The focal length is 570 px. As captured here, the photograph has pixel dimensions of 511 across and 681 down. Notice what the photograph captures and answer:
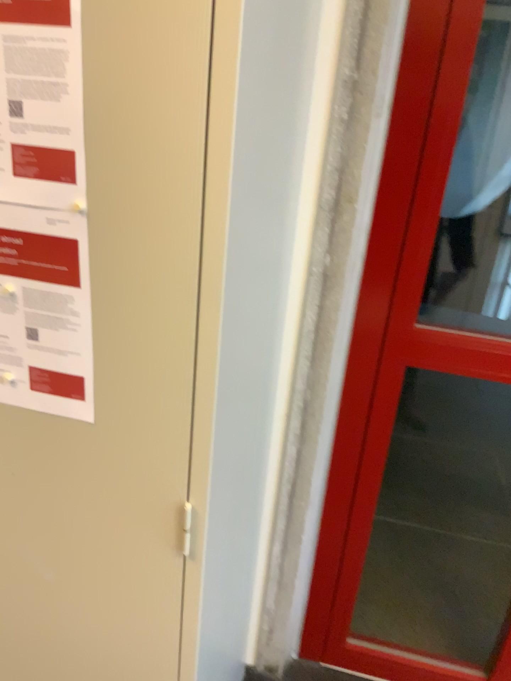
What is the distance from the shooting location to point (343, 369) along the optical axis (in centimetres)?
131

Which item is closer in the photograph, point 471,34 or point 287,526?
point 471,34

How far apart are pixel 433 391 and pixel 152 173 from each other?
3.11 m

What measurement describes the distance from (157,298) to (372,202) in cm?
62

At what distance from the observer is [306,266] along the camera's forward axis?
120 centimetres

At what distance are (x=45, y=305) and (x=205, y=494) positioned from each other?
0.34 metres

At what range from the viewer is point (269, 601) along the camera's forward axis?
155 cm

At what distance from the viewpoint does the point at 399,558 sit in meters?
2.16

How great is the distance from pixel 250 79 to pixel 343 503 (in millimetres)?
1097

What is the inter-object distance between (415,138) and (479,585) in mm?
1676

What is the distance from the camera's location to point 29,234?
0.73 m

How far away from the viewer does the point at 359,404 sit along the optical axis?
53.3 inches

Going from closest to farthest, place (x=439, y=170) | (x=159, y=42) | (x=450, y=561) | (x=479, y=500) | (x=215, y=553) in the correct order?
1. (x=159, y=42)
2. (x=215, y=553)
3. (x=439, y=170)
4. (x=450, y=561)
5. (x=479, y=500)

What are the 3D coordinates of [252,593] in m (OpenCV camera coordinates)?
(0.00, 0.69, 1.52)

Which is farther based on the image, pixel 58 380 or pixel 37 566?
pixel 37 566

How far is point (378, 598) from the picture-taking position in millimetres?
1972

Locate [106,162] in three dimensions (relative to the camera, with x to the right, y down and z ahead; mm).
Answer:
(-172, -199, 665)

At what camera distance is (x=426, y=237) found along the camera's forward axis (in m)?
1.18

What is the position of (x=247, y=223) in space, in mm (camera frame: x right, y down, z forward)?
(-9, -149, 773)

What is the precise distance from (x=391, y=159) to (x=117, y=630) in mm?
1011

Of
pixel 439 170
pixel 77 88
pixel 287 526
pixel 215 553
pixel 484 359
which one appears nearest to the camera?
pixel 77 88

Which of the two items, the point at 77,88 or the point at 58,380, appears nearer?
the point at 77,88

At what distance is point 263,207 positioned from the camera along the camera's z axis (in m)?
0.79
